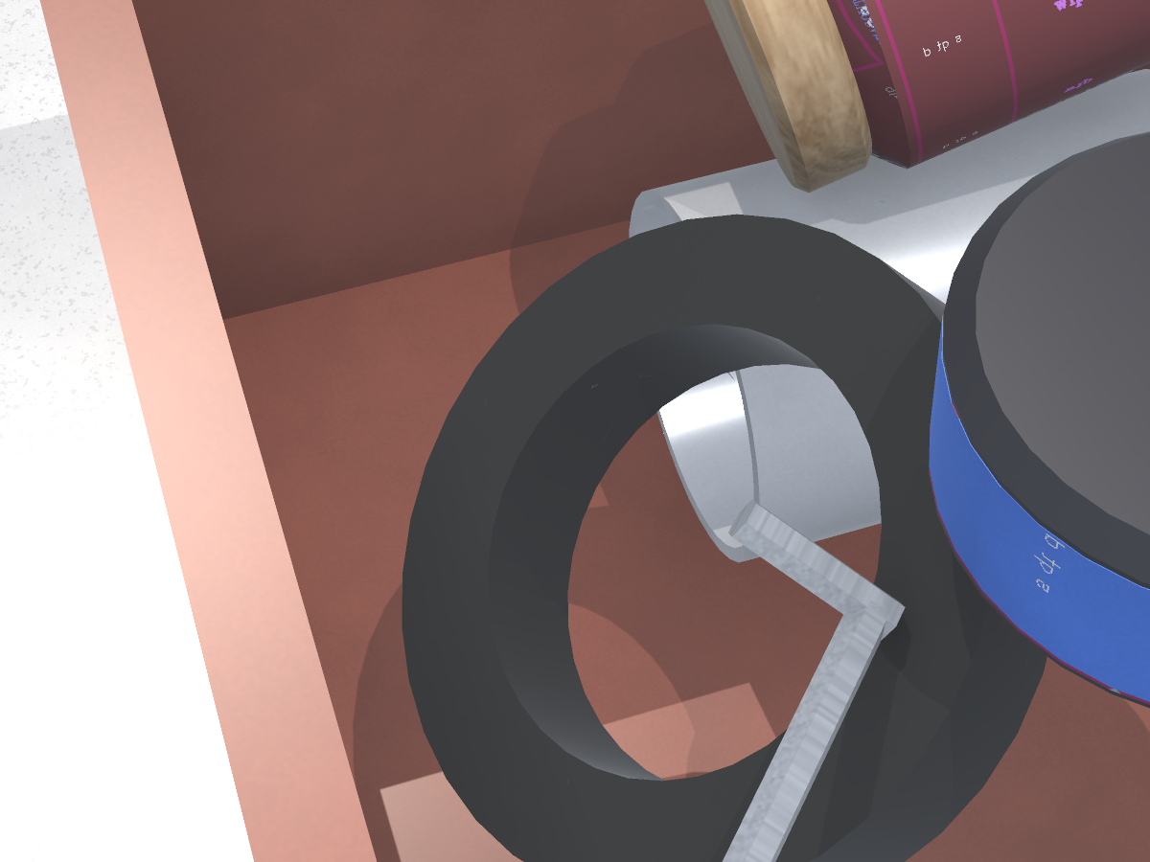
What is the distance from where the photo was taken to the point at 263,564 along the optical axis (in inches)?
8.18

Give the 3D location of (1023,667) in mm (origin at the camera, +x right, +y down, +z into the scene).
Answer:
(68, 36, 316)

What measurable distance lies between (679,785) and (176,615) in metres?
0.17

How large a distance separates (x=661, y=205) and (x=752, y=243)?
0.187ft

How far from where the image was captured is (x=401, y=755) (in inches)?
17.09

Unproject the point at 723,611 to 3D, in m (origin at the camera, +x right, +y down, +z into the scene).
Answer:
(0.032, 0.039, 0.454)

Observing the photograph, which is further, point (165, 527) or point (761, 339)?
point (165, 527)

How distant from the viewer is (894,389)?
0.32 m

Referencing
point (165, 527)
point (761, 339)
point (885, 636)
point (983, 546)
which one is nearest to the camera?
point (983, 546)

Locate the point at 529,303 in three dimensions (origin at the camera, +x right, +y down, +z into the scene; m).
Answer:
(-0.011, -0.031, 0.503)

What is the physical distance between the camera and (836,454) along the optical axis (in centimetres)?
38.4

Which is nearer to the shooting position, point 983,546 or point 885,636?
point 983,546

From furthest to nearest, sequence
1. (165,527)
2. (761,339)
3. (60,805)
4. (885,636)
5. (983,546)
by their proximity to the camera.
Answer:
(165,527), (60,805), (761,339), (885,636), (983,546)

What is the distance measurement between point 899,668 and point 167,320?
0.13 m

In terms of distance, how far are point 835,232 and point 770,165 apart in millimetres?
27

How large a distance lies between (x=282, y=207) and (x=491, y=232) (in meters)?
0.06

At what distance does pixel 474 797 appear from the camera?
1.146ft

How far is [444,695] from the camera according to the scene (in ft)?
1.18

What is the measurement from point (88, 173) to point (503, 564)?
144 mm

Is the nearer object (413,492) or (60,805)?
(60,805)

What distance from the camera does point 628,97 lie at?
1.579ft

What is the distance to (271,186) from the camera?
0.47m

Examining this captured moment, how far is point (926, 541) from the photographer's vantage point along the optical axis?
312mm
